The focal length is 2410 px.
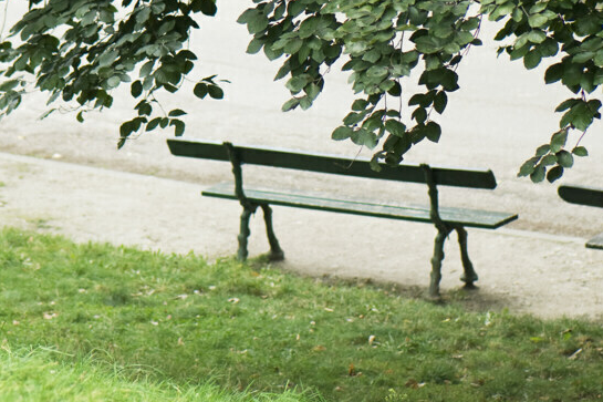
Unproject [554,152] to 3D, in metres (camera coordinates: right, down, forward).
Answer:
(0.85, -0.16, 8.03)

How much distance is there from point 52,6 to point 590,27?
7.61 feet

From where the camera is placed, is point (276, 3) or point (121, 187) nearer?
point (276, 3)

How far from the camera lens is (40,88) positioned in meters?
9.64

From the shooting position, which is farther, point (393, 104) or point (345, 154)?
point (393, 104)

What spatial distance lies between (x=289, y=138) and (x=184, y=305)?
6264 mm

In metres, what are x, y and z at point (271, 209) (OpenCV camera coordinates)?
(-0.20, 0.06, 16.60)

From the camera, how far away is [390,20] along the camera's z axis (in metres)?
8.00

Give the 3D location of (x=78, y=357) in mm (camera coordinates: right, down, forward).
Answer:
(-952, 665, 10359)

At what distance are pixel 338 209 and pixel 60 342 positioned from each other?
4029 mm

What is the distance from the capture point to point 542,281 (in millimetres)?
14926

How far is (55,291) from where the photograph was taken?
1316cm

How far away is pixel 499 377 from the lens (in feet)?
39.0

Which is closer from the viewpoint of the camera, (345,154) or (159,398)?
(159,398)

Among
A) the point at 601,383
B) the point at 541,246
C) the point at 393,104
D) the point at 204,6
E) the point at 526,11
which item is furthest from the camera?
the point at 393,104

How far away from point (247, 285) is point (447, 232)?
1.31 m

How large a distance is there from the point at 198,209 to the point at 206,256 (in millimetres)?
1624

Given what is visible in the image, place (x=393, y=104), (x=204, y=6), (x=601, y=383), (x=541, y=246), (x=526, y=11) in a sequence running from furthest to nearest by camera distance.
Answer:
(x=393, y=104) → (x=541, y=246) → (x=601, y=383) → (x=204, y=6) → (x=526, y=11)

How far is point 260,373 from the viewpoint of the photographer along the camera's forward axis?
37.0ft

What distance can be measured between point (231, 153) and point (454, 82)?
6755mm

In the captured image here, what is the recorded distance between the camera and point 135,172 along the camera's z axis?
59.5 ft

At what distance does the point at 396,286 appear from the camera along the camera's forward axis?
14.9 metres

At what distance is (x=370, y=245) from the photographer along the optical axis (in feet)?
53.1
